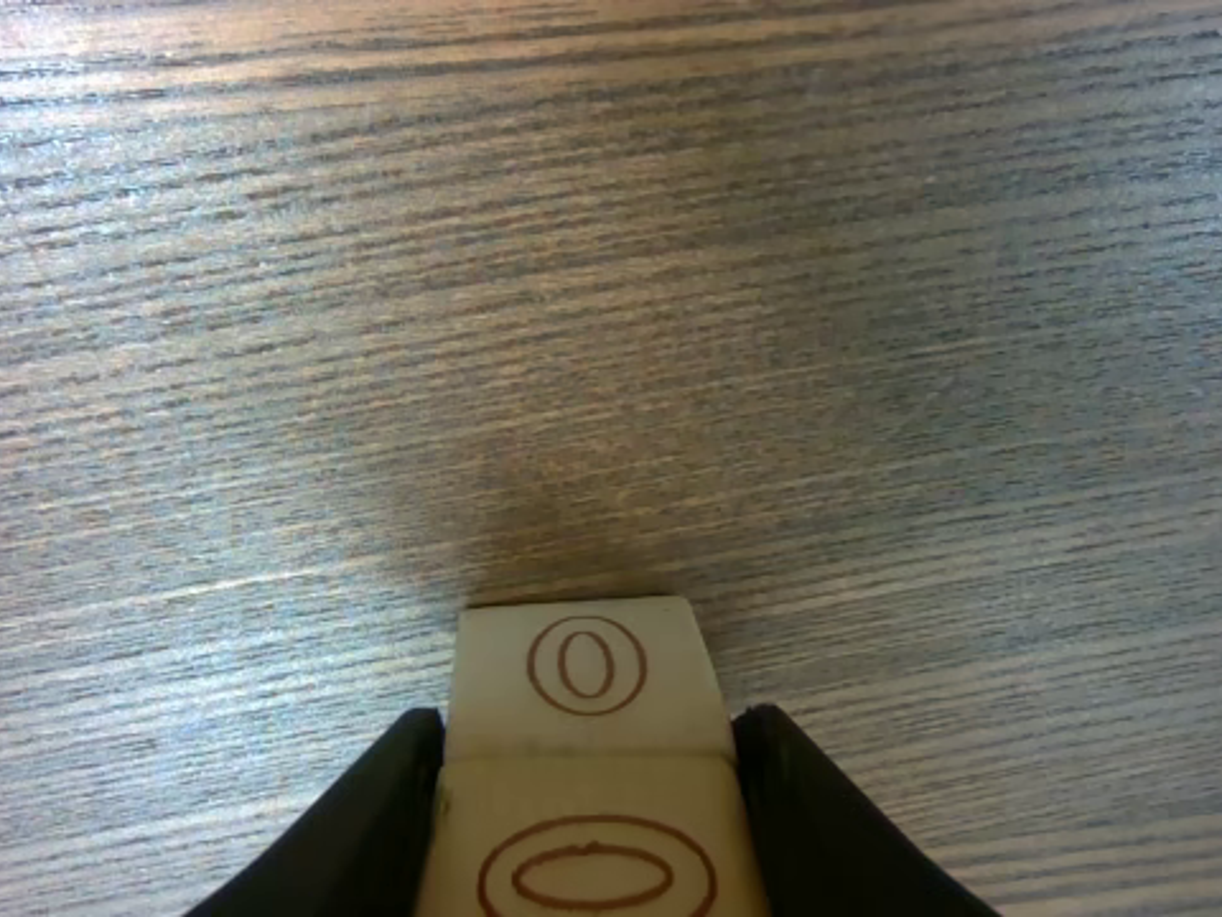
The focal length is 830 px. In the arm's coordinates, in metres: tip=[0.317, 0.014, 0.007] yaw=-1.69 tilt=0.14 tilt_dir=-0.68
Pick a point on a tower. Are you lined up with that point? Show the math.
Tower: at (579, 668)
Spot straight below the gripper: (581, 652)
Error right in the image ≈ -0.001 m
Error up in the image ≈ 0.010 m
Image right, in the arm's axes = (cos(yaw), sin(yaw)) = (cos(-1.69), sin(-1.69)) = (-0.119, -0.993)
Image up, in the arm's axes = (-sin(yaw), cos(yaw)) = (0.993, -0.119)
Move = error right * image right + error up * image up = -0.001 * (-0.119, -0.993) + 0.010 * (0.993, -0.119) = (0.010, 0.000) m
New position = tip + move = (0.317, 0.014) + (0.010, 0.000) = (0.327, 0.014) m
Length of the move = sqrt(0.010^2 + 0.000^2) = 0.010 m
Lined up (within 0.02 m)? 0.010 < 0.02, so yes
